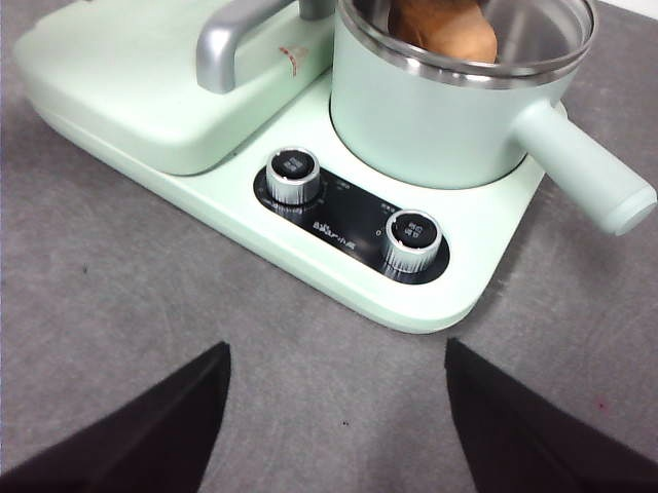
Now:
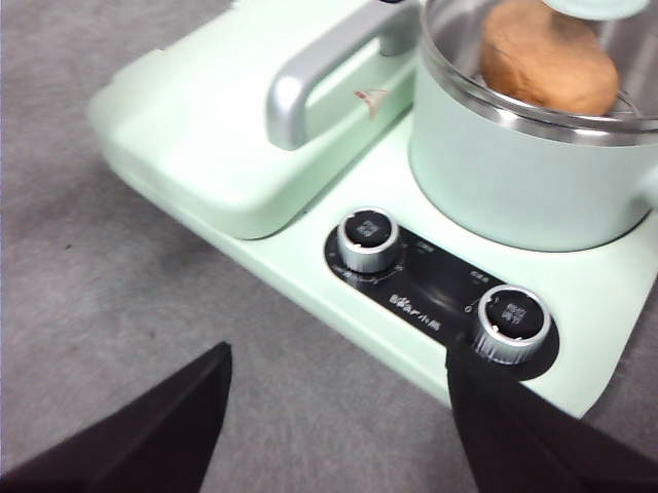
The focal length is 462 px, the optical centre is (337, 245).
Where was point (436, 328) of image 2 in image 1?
[352, 247]
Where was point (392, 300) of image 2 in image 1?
[315, 226]
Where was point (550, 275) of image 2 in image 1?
[444, 207]
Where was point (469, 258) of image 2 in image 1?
[379, 193]
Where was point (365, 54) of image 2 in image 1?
[287, 16]
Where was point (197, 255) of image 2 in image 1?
[127, 199]
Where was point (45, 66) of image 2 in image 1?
out of view
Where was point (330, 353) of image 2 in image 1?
[259, 283]
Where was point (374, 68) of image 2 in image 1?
[295, 28]
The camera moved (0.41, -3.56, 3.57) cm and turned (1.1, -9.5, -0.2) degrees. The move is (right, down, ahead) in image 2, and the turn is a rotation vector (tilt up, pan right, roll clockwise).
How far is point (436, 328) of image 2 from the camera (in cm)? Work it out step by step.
In image 1: (352, 247)
Lens distortion: small
Corrected for the turn = (352, 247) rotated by (-1.1, 9.5, 0.2) degrees = (430, 256)
Parallax in y = 256 - 328 = -72 px
Pixels from centre = 256 - 245 = 11 px
Depth = (focal length · move down - pixels from centre · move ahead) / parallax = (462 · (-3.56) - 11 · 3.57) / (-72) = (-1644.72 - 39.27) / (-72) = -1683.99 / (-72) = 23.4 cm
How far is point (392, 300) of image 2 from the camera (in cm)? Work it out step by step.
In image 1: (315, 226)
Lens distortion: small
Corrected for the turn = (315, 226) rotated by (-1.1, 9.5, 0.2) degrees = (392, 235)
Parallax in y = 235 - 300 = -65 px
Pixels from centre = 235 - 245 = -10 px
Depth = (focal length · move down - pixels from centre · move ahead) / parallax = (462 · (-3.56) - (-10) · 3.57) / (-65) = (-1644.72 - (-35.7)) / (-65) = -1609.02 / (-65) = 24.8 cm
